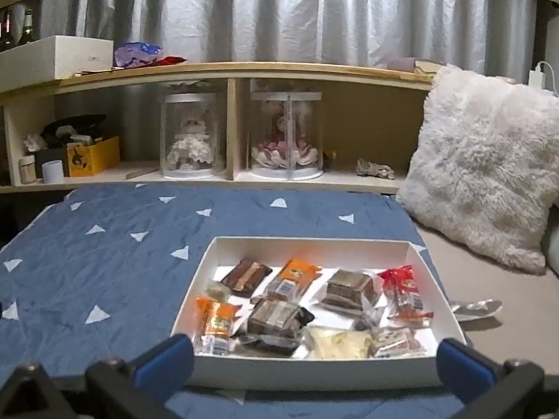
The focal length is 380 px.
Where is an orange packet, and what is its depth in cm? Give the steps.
Position in the image: (295, 277)
Edge pixels: (279, 272), (305, 291)
Apparent size = sqrt((305 - 279)**2 + (291 - 272)**2) = 32 px
Real size ~ 4.5 cm
Distance = focal length * real size / apparent size = 380 * 4.5 / 32 = 53.4 cm
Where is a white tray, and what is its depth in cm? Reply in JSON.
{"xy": [230, 372], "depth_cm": 36.4}
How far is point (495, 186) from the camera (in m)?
0.655
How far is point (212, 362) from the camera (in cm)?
35.8
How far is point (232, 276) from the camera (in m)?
0.556
